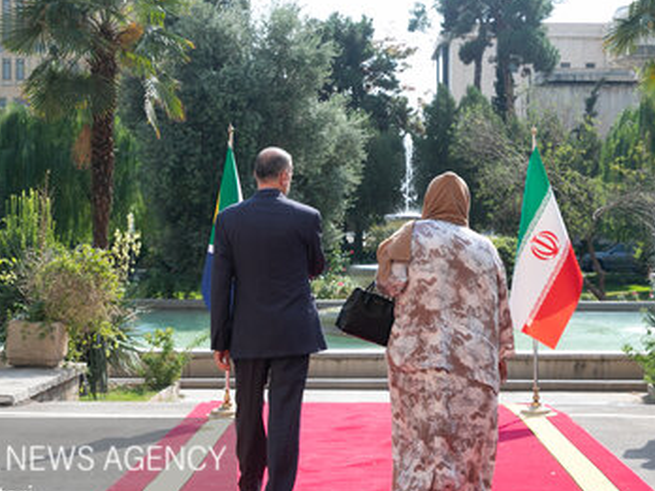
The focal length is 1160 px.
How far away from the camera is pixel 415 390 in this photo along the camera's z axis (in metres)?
5.80

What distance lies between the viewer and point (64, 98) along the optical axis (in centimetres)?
2339

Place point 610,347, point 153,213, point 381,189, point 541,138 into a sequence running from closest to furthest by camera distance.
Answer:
point 610,347
point 153,213
point 541,138
point 381,189

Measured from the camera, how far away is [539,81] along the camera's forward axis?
67682 millimetres

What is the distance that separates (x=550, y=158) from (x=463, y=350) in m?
38.1

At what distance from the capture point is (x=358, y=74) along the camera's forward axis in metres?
64.6

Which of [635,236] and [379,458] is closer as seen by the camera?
[379,458]

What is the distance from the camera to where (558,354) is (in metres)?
17.9

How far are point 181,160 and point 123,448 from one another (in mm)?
27874

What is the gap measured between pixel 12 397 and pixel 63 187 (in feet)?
95.3

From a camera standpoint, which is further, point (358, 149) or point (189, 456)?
point (358, 149)

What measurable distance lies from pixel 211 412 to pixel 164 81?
15.7 metres

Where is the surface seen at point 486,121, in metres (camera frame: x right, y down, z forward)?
(6.77, -5.29, 49.24)

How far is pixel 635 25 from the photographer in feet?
76.8

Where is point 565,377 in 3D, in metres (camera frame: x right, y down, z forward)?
(3.67, 2.04, 17.79)

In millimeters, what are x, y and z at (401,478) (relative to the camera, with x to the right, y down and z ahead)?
(367, 1152, 5738)

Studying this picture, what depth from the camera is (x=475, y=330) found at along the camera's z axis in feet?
19.2

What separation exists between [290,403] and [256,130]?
3042 cm

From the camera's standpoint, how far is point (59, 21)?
2273cm

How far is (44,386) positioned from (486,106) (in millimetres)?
45453

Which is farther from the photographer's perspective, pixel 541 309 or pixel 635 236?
pixel 635 236

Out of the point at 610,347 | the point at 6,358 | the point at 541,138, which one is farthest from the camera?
the point at 541,138

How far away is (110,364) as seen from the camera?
15.1 m
